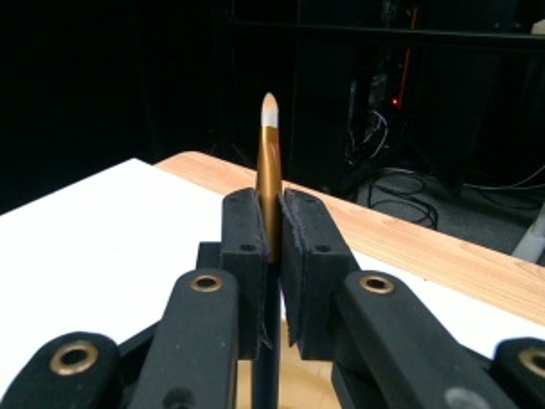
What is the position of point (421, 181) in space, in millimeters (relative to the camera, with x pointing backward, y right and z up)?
(-1878, 682, 107)

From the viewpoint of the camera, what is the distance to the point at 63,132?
1.031 metres

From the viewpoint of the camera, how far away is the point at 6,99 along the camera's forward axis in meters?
0.891

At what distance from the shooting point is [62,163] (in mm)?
1050

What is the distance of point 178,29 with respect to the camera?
49.31 inches

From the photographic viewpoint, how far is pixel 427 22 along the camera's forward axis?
1642 mm

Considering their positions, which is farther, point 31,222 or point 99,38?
point 99,38

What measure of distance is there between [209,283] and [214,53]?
1291mm

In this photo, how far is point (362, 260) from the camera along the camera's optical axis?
341 millimetres

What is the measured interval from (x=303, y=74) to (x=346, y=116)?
0.290 m

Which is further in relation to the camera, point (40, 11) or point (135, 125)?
point (135, 125)

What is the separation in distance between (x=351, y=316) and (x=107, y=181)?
1.525ft

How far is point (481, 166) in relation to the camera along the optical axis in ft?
5.917

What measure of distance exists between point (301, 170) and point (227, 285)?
145.1 cm

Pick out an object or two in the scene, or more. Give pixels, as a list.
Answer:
- thin paintbrush (268, 173)

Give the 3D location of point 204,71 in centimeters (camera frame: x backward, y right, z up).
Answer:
(-137.6, -24.5, 47.3)

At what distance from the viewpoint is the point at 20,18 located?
34.41 inches

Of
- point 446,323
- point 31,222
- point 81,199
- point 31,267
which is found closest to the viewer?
point 446,323
